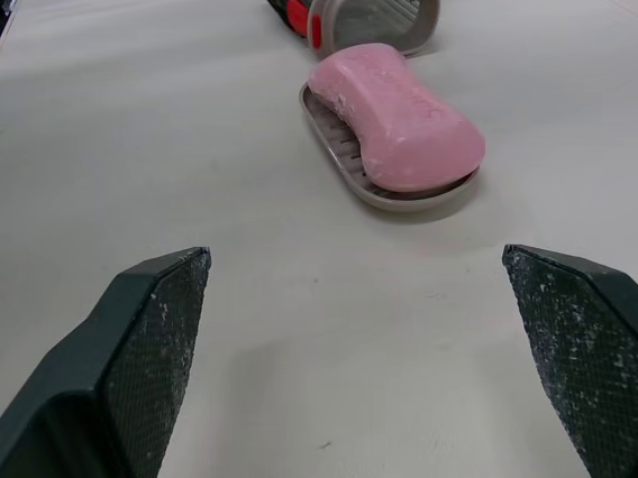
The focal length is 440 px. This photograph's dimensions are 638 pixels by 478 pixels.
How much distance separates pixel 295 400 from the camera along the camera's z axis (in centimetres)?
12.6

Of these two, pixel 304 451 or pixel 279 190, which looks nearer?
pixel 304 451

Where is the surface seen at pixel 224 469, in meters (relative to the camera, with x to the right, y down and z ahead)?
(-0.024, 0.058, 0.110)

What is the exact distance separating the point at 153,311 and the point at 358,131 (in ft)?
0.42

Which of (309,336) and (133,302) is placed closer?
(133,302)

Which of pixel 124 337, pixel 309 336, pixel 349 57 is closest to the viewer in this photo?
pixel 124 337

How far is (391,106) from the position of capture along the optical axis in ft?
0.56

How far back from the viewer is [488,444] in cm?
11.4

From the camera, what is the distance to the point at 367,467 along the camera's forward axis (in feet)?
0.37

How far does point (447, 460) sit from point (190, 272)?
0.08m

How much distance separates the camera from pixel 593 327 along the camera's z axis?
0.232ft

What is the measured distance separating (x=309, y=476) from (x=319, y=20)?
0.669 feet

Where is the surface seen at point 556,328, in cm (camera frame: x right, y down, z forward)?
(4.4, 1.6, 8.1)

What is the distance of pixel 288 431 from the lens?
4.70 inches

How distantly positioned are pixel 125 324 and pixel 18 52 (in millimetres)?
316

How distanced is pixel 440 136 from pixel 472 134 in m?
0.02

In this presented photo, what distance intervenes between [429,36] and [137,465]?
10.11 inches

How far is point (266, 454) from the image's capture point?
0.377 feet

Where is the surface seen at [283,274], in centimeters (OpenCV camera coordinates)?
(-1.3, 1.3, 16.0)

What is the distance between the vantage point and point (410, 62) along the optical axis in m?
0.25

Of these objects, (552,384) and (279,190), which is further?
(279,190)

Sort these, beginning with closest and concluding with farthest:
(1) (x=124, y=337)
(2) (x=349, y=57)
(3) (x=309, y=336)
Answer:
1. (1) (x=124, y=337)
2. (3) (x=309, y=336)
3. (2) (x=349, y=57)

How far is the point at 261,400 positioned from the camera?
0.410ft
